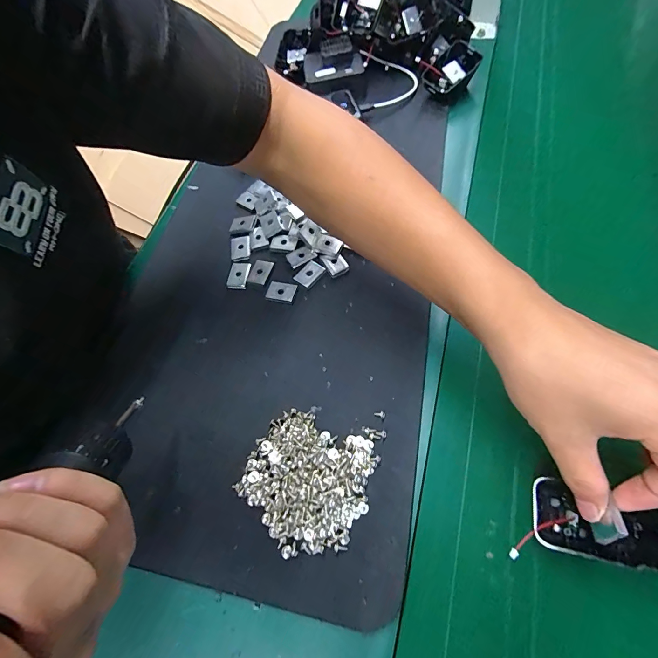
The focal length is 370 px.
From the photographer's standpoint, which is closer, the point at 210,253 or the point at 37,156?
the point at 37,156

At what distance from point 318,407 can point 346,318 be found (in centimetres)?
8.7

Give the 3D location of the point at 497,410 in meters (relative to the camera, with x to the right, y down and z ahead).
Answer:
(0.134, 0.065, 0.286)

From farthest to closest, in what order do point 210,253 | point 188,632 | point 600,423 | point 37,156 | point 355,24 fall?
point 355,24 → point 210,253 → point 188,632 → point 37,156 → point 600,423

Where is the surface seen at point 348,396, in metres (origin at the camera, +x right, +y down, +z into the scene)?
(0.016, 0.056, 0.299)

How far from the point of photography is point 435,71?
1.534 ft

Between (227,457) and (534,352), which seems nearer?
(534,352)

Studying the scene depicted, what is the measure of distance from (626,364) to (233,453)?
0.259 meters

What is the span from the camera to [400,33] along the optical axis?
494 millimetres

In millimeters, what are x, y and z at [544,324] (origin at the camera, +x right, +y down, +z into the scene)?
(115, -2, 194)

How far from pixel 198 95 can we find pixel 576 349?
25.3 cm

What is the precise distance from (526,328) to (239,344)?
0.773 ft

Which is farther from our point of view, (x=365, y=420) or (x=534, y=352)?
(x=365, y=420)

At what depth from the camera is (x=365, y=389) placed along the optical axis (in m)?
0.299

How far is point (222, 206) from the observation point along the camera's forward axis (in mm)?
439

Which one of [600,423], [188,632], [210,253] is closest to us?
[600,423]

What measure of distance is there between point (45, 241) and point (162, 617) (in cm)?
25.7

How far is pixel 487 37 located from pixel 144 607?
0.792 m

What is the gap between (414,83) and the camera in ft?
1.639

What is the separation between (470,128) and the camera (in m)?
0.463

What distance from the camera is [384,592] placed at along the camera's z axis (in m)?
0.227

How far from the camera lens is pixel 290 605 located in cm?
23.5

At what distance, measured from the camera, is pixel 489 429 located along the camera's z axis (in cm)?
28.3
